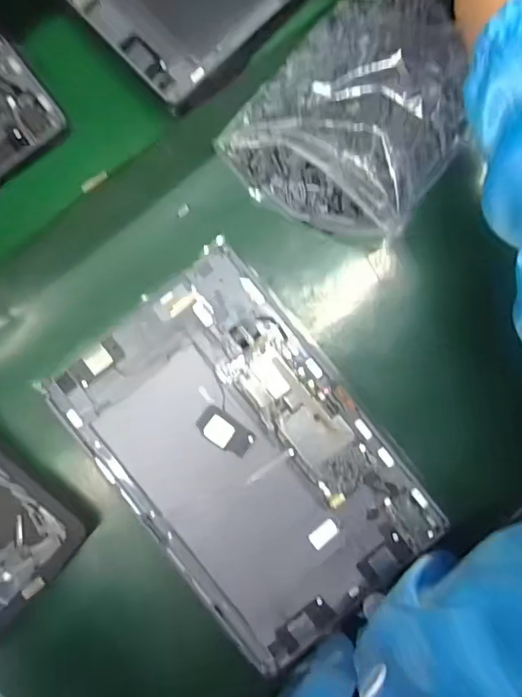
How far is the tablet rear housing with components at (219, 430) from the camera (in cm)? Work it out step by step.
Edges: (134, 312), (362, 603)
Real span ≈ 25.8 cm
Span in pixels = √((362 - 134)² + (603 - 312)²) = 370 px
Focal length ≈ 530 px
Depth = focal length · real span / span in pixels = 530 · 25.8 / 370 = 37.0 cm
